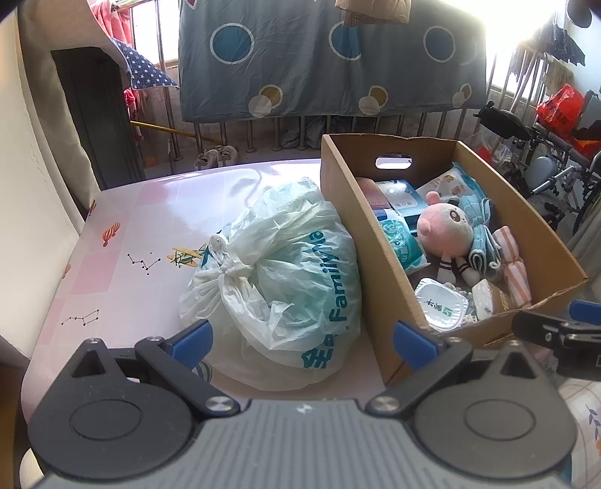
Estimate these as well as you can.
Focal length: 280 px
delta depth the point at (x=111, y=181) vs the point at (x=216, y=442)?
Answer:
approximately 62.3 cm
How far from the camera would you say the point at (x=498, y=226) is?
Answer:
approximately 39.4 cm
The point at (x=480, y=190) and the point at (x=350, y=181): which one is nearer to the camera?
Answer:
the point at (x=350, y=181)
What's the length of the vector from the point at (x=482, y=337) to the point at (x=111, y=181)?
Answer:
approximately 91.8 cm
Find the distance between the point at (x=482, y=337) and the camera.
Answer:
approximately 22.3 cm
Compute the depth of the point at (x=365, y=351) in camera coordinates.
Answer:
approximately 30.1 cm
